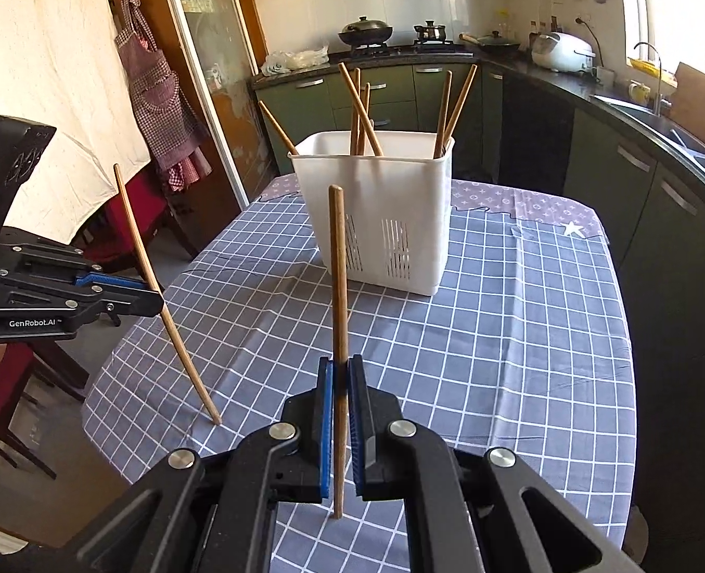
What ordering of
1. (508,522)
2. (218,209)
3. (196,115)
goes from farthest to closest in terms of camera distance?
(218,209) > (196,115) > (508,522)

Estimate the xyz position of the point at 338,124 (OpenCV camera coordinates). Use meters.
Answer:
(-0.071, -0.930, 1.672)

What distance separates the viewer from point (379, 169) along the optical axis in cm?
24.5

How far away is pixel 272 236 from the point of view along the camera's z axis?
46.8 cm

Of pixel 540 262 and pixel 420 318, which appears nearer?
pixel 420 318

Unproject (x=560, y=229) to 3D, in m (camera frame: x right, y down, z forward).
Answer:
(0.298, -0.082, 0.383)

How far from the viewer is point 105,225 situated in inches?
45.26

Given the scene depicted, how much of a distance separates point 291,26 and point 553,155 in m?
1.807

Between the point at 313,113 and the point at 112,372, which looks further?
the point at 313,113

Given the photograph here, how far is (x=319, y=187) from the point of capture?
285mm

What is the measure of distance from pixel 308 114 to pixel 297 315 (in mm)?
1635

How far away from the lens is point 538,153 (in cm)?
108.6

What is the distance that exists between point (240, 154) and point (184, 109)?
15.01 inches

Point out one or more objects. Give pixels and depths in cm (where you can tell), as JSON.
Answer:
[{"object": "chopstick", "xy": [148, 269]}, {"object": "grey checked tablecloth", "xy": [519, 364], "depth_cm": 26.3}]

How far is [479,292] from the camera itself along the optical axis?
1.083 feet

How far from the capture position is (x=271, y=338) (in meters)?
0.331

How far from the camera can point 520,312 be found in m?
0.303

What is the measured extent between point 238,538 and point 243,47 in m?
2.064
